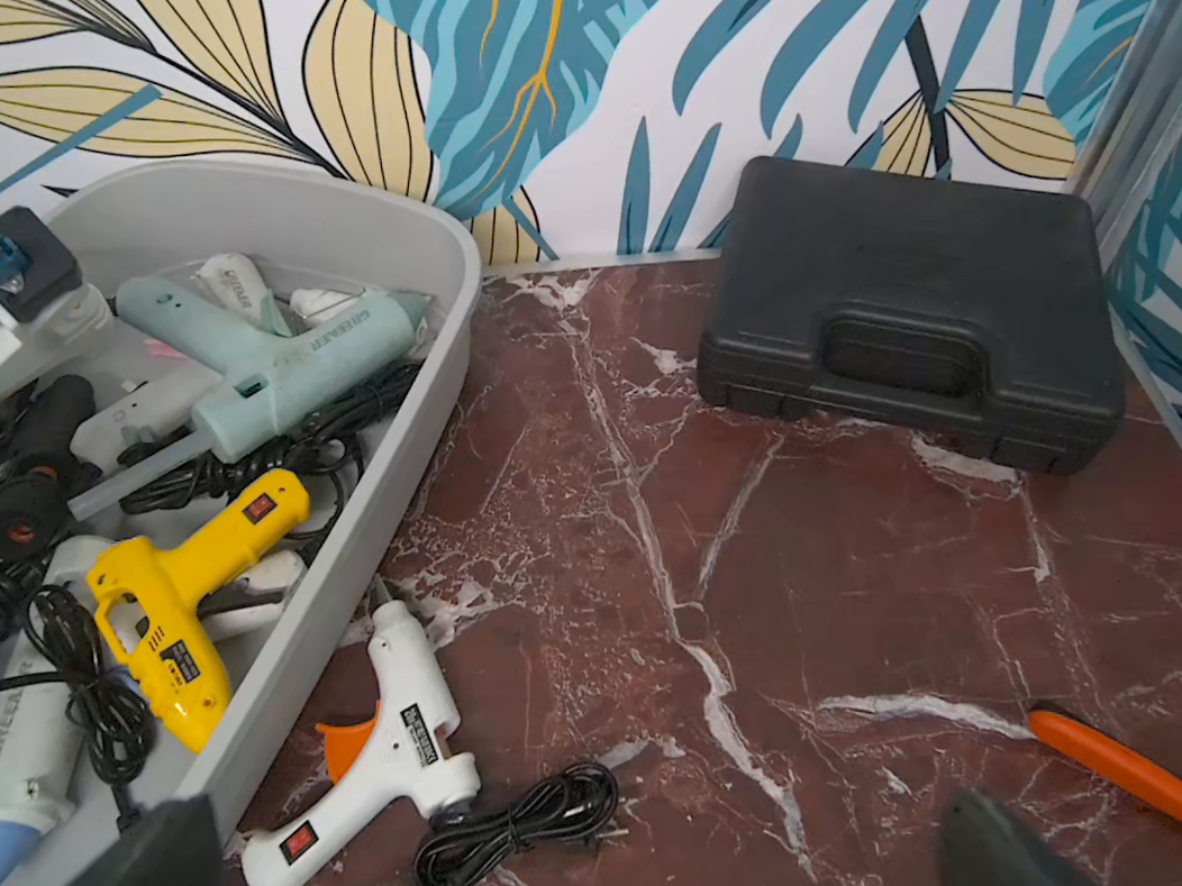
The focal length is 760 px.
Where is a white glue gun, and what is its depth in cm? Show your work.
Position in the image: (391, 759)
Endpoints: (324, 742), (458, 808)
Apparent size = √((458 - 324)² + (808 - 742)²) = 149 px
Actual size ≈ 7.7 cm
Depth = focal length × actual size / apparent size = 760 × 7.7 / 149 = 39.3 cm
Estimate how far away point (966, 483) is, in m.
0.461
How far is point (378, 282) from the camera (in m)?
0.558
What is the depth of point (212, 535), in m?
0.406
